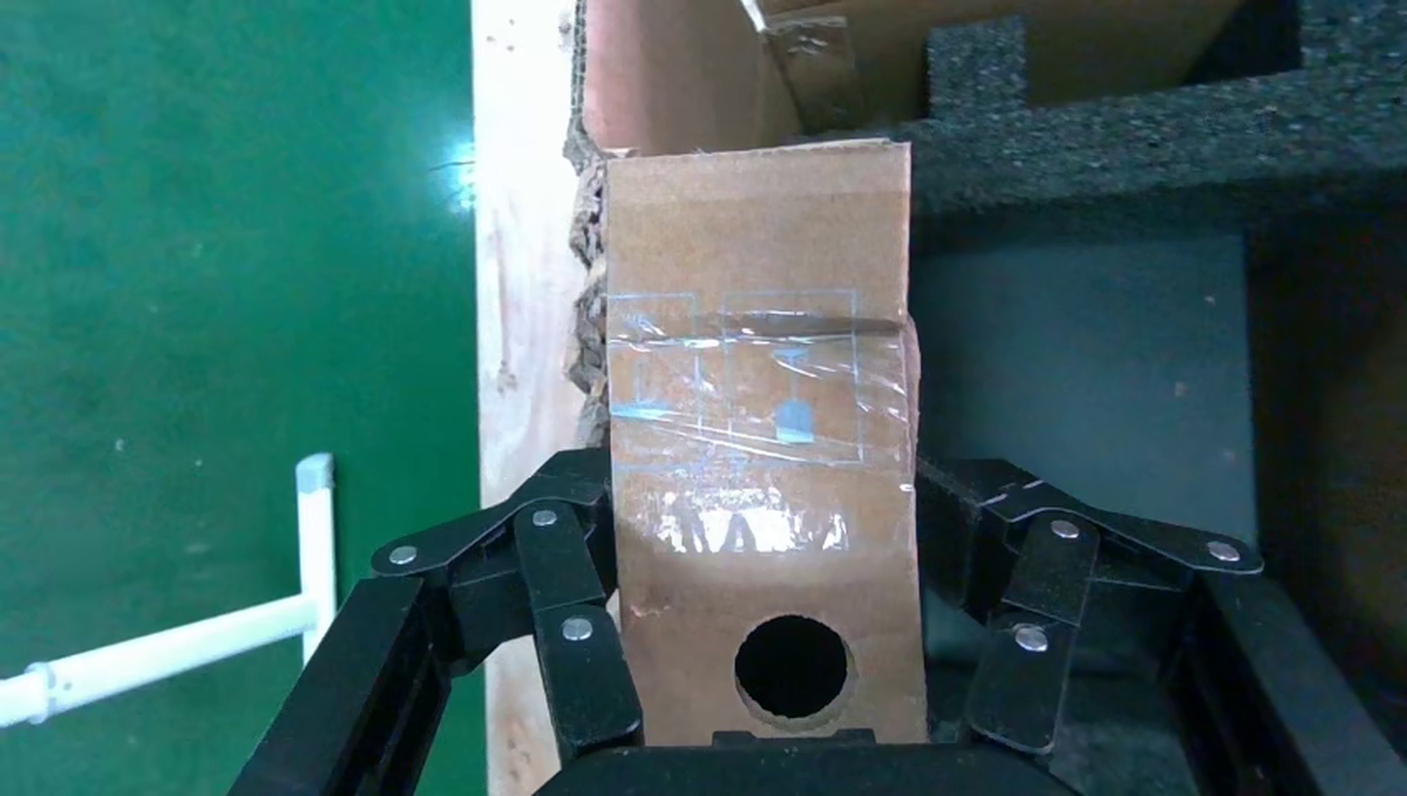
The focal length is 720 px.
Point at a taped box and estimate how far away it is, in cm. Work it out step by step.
Pixel: (762, 299)
Opposite edges: (610, 450), (918, 442)
Span in the image = √((918 - 610)² + (450 - 442)²) = 308 px
Real span ≈ 5.6 cm
Depth = focal length · real span / span in the image = 720 · 5.6 / 308 = 13.1 cm
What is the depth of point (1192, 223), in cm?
34.4
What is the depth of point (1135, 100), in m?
0.295
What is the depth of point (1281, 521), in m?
0.357
